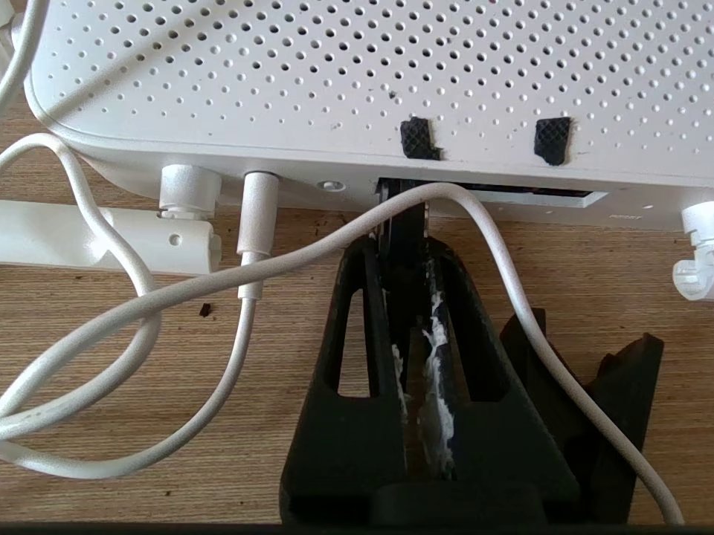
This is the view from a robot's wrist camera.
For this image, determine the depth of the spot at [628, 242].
~14.8cm
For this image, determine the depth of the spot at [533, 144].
~11.0cm
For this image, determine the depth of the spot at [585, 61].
~11.6cm
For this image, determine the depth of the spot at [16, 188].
~13.9cm
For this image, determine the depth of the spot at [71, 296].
~13.0cm
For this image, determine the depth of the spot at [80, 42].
~10.9cm
